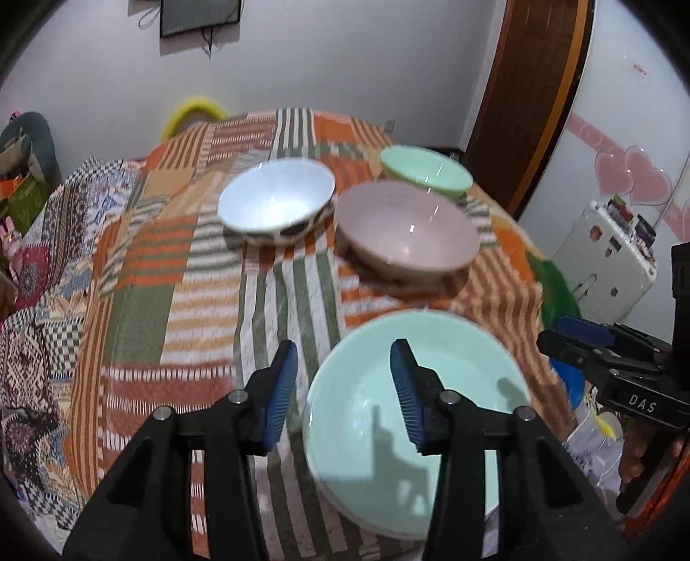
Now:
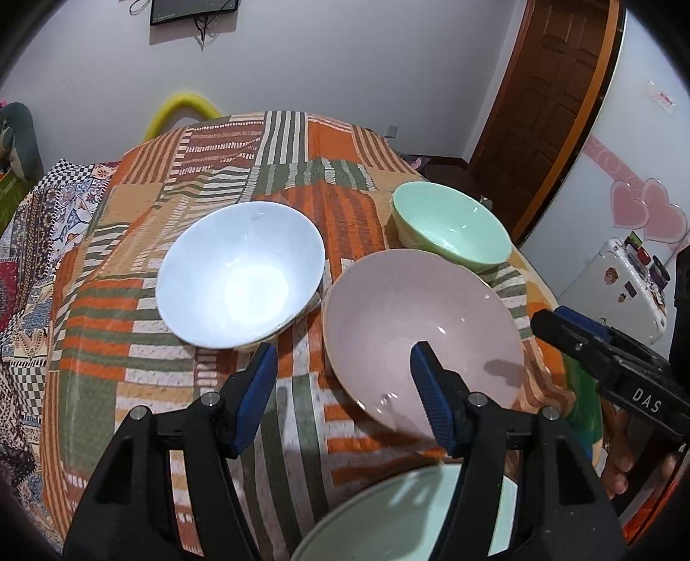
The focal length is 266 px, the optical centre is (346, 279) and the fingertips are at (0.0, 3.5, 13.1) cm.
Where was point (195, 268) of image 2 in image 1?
[243, 201]
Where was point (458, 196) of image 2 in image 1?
[431, 153]
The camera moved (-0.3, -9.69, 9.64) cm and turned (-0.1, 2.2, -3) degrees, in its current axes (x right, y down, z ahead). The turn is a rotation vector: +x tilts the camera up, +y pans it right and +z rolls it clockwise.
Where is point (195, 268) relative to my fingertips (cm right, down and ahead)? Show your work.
In image 1: (243, 201)
Lens distortion: too large to triangulate
Depth ≈ 21.0 cm
Right of the camera ≈ -13.5 cm
Down from the camera ≈ -1.0 cm
Offset = (right, down, depth) - fingertips = (-13.5, -1.0, 21.0) - (0.0, 3.5, 13.1) = (-13.5, -4.5, 7.9) cm
If I closed now, would that point be between the fingertips? no
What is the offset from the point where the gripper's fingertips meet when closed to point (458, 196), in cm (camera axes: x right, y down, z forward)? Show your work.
In image 1: (431, 153)
Lens distortion: too large to triangulate
Depth ≈ 30.9 cm
Right of the camera ≈ 14.5 cm
Down from the camera ≈ -10.6 cm
Offset = (right, down, depth) - fingertips = (14.5, -10.6, 30.9) - (0.0, 3.5, 13.1) = (14.5, -14.1, 17.8) cm
If I closed now, would that point be between the fingertips? no
